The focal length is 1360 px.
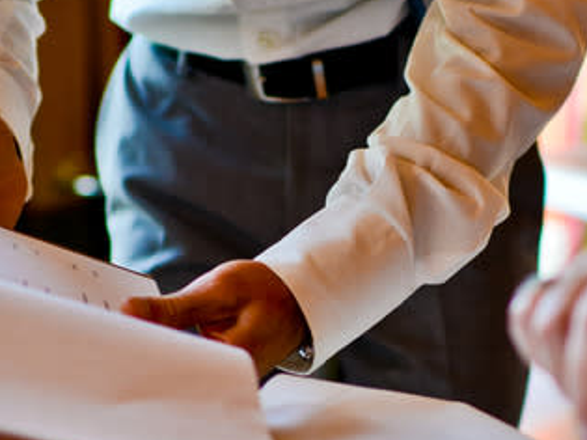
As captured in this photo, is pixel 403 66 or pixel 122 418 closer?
pixel 122 418

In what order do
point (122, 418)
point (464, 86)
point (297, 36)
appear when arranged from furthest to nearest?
point (297, 36)
point (464, 86)
point (122, 418)

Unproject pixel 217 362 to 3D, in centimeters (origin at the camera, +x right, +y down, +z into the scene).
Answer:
(-4, 8, 74)

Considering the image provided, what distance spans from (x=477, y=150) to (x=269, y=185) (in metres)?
0.32

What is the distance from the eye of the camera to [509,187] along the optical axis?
1.38 m

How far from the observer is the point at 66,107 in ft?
11.4

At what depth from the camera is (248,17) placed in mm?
1289

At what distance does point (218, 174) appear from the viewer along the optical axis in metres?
1.37

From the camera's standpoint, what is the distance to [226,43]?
1330 mm

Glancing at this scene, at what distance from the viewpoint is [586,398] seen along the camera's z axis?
588 mm

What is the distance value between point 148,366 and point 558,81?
1.87ft

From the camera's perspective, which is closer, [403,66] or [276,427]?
[276,427]

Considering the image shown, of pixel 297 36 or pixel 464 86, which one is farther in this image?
pixel 297 36

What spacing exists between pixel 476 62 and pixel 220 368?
0.45m

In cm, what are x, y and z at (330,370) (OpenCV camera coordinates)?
(4, 16, 142)

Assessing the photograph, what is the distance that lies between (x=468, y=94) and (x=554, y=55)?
9 cm

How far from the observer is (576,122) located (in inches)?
212

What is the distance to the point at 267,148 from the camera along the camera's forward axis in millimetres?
1359

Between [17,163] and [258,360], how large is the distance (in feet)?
1.18

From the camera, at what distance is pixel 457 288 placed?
54.0 inches

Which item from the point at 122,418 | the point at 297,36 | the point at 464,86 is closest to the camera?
the point at 122,418

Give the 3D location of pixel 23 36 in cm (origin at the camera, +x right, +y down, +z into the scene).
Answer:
(-27, -19, 138)

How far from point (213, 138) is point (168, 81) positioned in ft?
0.27
